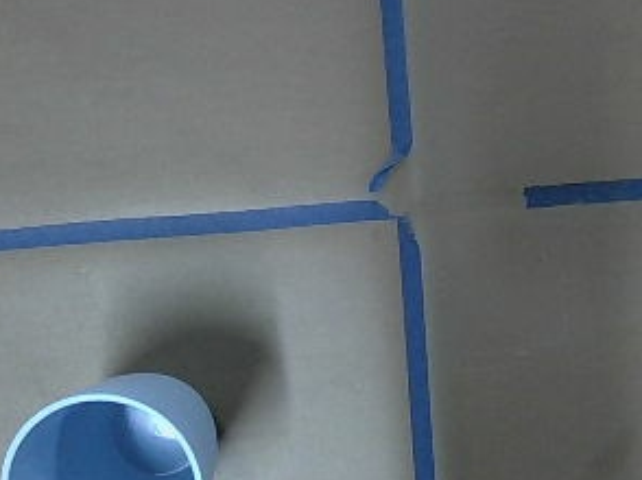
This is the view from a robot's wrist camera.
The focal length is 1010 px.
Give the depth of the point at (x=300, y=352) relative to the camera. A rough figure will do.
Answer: 49 centimetres.
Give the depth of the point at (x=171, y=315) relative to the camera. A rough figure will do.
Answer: 49 centimetres.
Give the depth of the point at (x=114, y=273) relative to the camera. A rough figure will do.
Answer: 49 centimetres.
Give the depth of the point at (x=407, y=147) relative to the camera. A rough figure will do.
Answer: 48 centimetres.
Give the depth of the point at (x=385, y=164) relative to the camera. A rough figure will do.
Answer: 48 centimetres.
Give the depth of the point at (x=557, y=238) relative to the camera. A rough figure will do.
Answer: 48 centimetres.
